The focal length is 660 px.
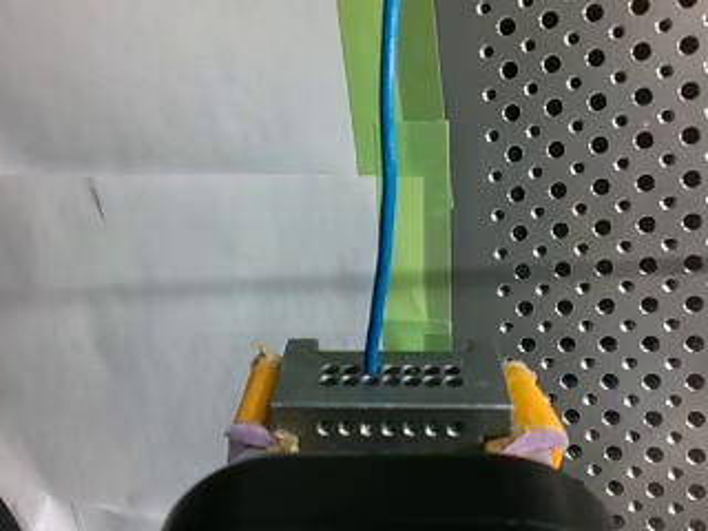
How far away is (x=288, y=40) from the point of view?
0.363 metres

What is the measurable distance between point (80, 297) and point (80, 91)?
0.441 ft

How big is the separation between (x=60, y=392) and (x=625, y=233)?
0.397 meters

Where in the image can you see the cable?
(388, 167)

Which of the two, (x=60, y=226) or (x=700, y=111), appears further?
(x=60, y=226)

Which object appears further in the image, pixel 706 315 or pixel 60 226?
pixel 60 226

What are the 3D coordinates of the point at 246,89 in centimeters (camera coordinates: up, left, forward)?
(9.8, 6.0, 37.9)

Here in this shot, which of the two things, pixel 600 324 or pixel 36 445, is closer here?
pixel 600 324

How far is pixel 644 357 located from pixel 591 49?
0.502ft

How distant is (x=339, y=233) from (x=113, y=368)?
20.1 centimetres

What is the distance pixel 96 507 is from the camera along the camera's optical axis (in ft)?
1.692

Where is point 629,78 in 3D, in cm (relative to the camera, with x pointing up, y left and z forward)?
(8.7, -12.9, 30.9)

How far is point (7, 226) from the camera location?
18.23 inches

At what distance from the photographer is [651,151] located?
31.2 cm

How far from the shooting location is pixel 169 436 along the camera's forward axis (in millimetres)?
467

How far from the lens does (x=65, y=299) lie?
463 mm

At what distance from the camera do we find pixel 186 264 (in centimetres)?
42.2

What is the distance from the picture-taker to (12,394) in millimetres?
505
